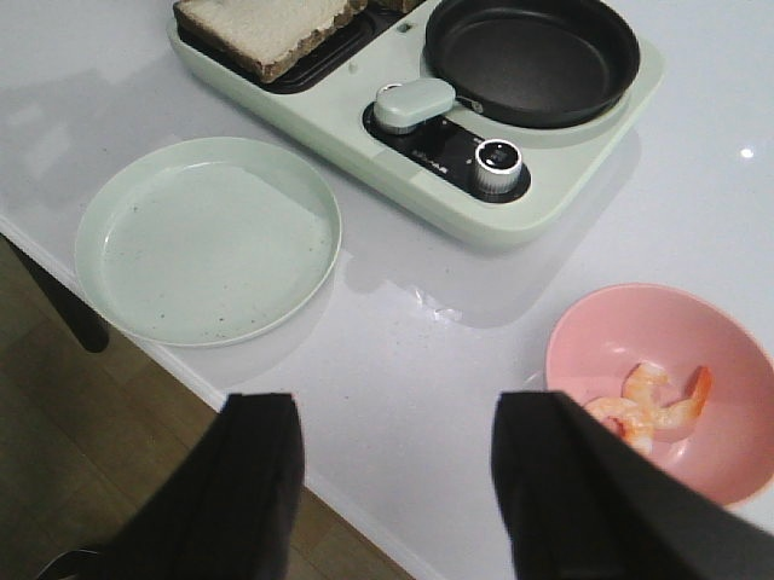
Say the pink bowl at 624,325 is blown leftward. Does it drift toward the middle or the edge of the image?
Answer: the middle
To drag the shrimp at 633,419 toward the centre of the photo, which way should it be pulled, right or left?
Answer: left
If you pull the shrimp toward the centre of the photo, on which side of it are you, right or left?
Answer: left
